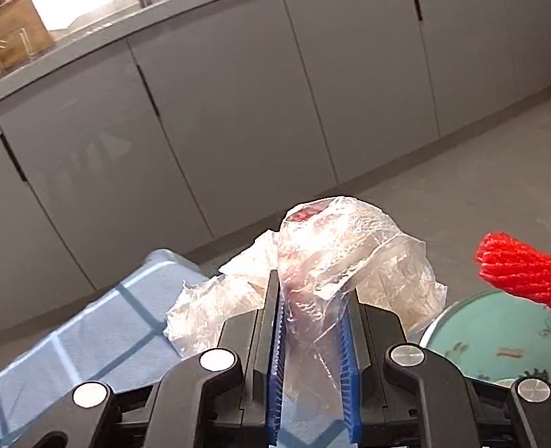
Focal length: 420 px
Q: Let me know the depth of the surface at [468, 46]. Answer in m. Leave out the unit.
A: 1.20
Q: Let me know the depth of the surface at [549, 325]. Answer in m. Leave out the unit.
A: 0.41
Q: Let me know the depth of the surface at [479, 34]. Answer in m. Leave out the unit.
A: 1.19
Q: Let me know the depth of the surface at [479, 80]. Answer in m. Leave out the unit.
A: 1.28
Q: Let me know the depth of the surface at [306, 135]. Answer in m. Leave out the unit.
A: 1.20
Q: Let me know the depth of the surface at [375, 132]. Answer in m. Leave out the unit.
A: 1.26
